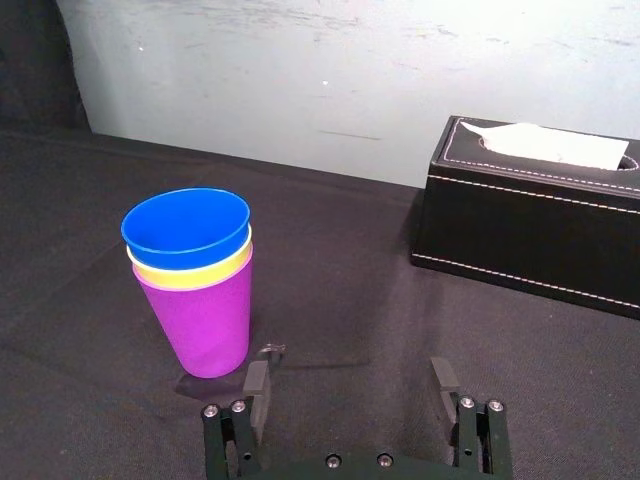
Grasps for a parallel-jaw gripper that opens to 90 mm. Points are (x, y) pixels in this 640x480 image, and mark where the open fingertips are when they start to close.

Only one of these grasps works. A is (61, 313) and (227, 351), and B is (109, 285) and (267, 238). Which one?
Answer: B

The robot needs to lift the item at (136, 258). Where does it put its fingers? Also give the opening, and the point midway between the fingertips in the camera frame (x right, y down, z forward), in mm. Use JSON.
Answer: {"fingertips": [[112, 279], [271, 246]], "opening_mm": 83, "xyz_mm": [-68, 9, 211]}

